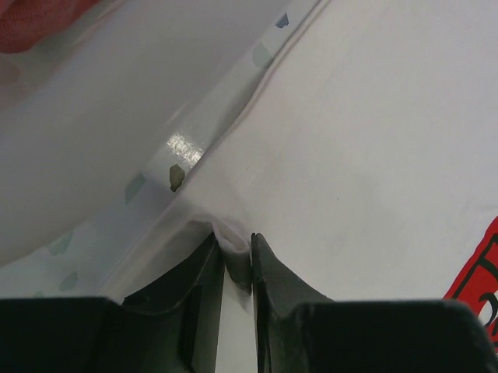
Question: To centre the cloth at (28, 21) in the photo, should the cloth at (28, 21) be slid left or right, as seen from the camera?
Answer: right

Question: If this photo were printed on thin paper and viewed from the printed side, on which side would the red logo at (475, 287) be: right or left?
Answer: right

